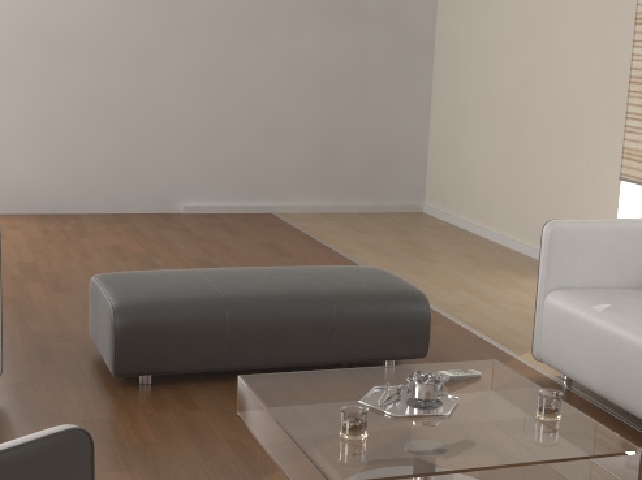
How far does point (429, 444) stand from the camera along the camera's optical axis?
10.1 feet

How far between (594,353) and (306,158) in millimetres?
4610

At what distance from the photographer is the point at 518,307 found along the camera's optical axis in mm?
5963

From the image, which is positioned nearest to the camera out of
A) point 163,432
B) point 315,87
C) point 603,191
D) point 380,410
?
point 380,410

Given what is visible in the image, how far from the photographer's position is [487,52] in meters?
7.96

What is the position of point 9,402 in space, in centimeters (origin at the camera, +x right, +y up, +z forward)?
(-110, -58, 421)

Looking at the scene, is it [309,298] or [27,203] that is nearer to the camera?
[309,298]

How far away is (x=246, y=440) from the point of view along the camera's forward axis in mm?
3905

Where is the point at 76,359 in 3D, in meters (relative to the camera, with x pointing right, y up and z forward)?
(-0.98, -0.49, 4.76)

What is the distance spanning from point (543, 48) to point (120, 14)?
288cm

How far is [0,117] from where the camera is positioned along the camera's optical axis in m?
7.93

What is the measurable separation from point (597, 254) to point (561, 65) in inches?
101

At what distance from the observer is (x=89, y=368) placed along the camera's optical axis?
4643 millimetres

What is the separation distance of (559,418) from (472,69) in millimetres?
5218

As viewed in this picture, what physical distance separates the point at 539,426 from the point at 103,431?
1532 mm

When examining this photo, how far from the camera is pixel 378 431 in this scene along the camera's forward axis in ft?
10.4

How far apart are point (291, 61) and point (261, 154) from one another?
703mm

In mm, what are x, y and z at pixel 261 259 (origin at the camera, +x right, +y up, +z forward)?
(-351, -118, 6912)

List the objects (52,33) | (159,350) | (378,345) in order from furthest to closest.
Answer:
(52,33) → (378,345) → (159,350)

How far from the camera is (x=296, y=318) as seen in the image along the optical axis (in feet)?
14.8

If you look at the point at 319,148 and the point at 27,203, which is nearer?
the point at 27,203

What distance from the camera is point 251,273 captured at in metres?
4.86

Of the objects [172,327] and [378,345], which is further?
[378,345]
